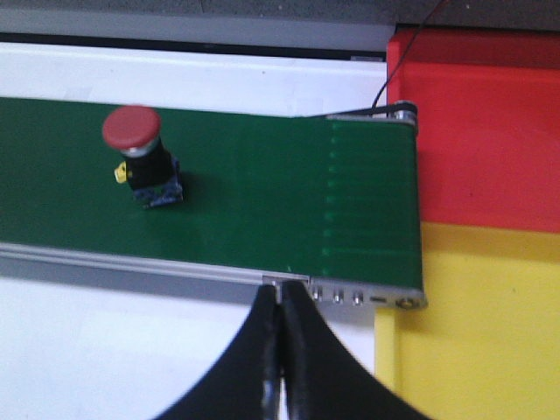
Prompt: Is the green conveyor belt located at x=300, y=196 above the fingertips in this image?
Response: yes

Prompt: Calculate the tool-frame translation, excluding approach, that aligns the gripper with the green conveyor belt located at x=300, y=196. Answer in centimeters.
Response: right: 1.4 centimeters / down: 4.6 centimeters

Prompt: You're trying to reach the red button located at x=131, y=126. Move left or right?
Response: left

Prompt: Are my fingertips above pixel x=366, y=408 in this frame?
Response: yes

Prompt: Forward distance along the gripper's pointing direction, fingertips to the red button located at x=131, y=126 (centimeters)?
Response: 19.7 centimeters

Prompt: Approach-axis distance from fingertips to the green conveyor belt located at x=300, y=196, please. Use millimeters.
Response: 222 millimeters

